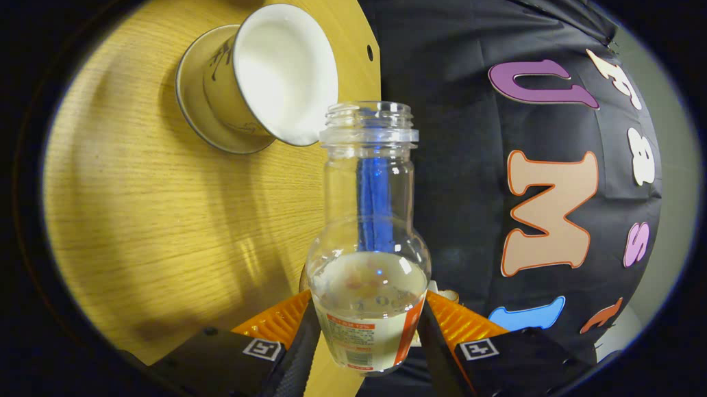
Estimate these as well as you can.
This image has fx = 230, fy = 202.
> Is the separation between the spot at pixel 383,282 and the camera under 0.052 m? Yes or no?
no
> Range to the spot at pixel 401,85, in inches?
~21.9 in
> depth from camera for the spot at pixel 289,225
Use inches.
~8.2 in
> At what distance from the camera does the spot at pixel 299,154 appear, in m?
~0.226 m
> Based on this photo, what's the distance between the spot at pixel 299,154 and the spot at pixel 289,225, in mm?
~86 mm
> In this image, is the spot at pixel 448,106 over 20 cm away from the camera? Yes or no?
yes
